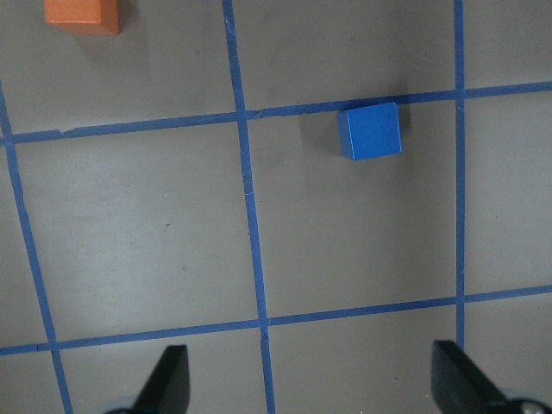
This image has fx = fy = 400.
**Which way is the blue block seen at (368, 129) from the hand, and how far along each of the hand's axes in millimetres? Roughly is fine.**
Right by 73 millimetres; up by 109 millimetres; forward by 239 millimetres.

